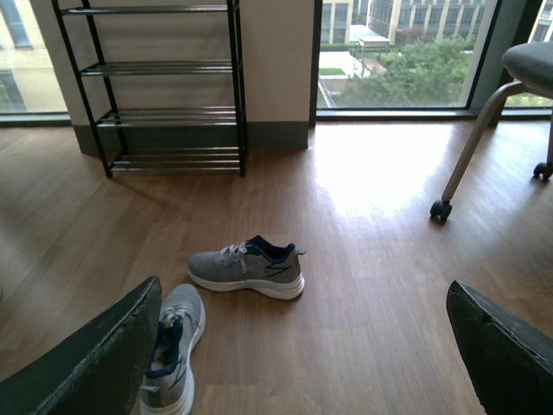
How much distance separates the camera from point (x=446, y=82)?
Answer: 168.5 centimeters.
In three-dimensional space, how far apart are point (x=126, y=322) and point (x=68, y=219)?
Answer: 110.1 centimeters.
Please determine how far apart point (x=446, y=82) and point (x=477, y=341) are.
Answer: 190.6 centimeters.
